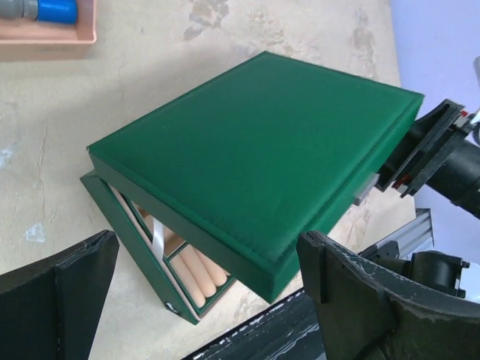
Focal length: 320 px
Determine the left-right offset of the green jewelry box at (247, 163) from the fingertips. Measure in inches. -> right by 0.8
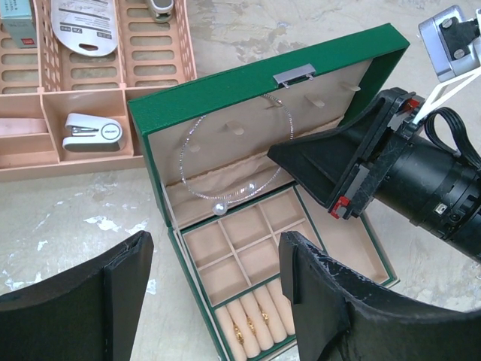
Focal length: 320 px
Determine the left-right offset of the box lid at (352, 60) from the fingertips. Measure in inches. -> right by 3.8
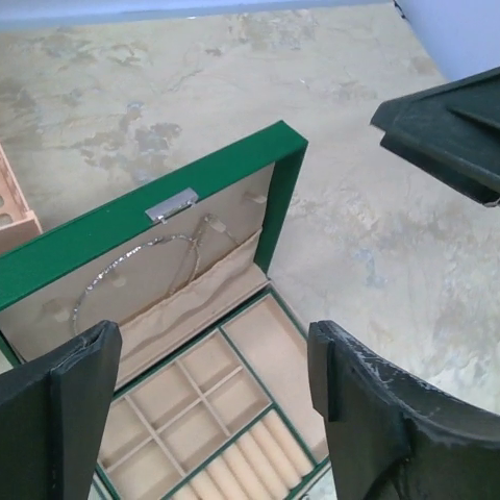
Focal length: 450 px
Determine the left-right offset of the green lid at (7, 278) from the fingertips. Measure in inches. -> left by 4.2
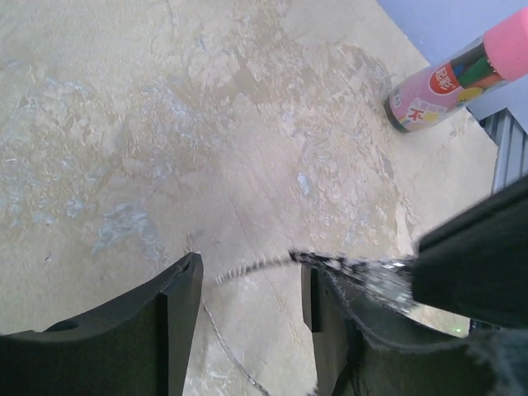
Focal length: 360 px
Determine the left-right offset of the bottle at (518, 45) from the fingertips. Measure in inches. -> right by 6.8
